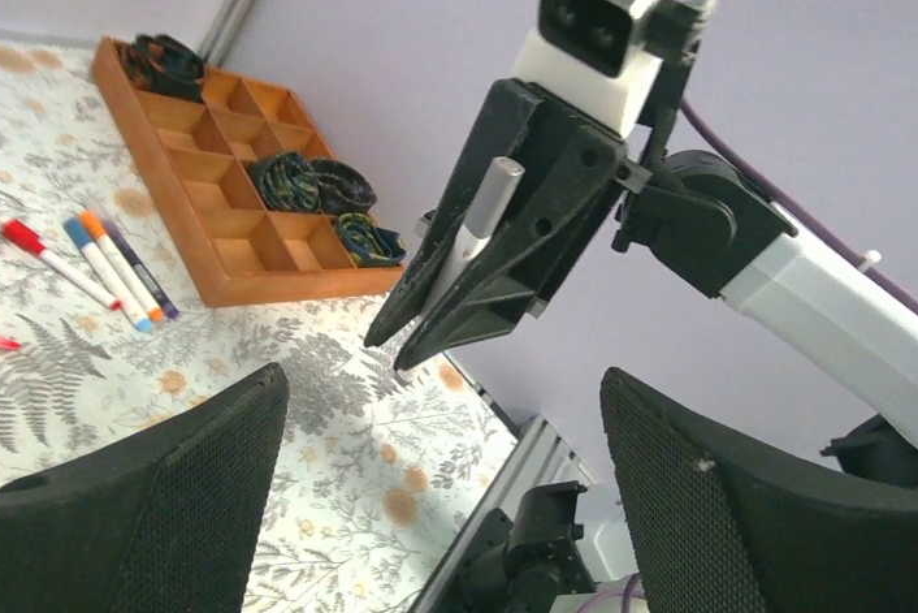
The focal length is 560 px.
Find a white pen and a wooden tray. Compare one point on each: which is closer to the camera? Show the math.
White pen: pixel (133, 310), depth ~ 47.8 cm
Wooden tray: pixel (263, 255), depth ~ 62.0 cm
Compare the depths: 47.8 < 62.0
Closer: white pen
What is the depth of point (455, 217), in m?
0.237
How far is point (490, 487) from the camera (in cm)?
65.2
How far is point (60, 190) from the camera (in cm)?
51.4
